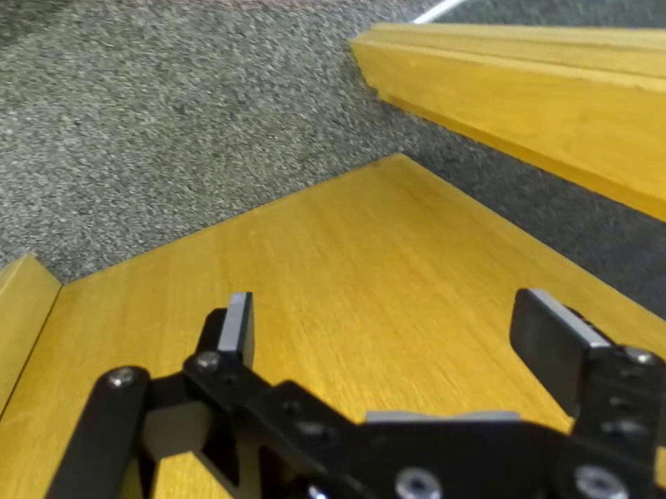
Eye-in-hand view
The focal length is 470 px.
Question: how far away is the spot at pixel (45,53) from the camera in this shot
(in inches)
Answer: Approximately 36.4 in.

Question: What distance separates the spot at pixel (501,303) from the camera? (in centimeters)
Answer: Maybe 67.0 cm.

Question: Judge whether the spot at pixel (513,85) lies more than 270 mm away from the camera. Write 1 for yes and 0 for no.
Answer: 1

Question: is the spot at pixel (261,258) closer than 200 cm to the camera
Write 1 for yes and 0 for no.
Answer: 1

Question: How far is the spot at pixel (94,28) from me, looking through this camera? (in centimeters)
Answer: Its depth is about 93.0 cm.

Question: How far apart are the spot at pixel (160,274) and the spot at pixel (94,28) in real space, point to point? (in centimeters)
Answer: 53.2 cm

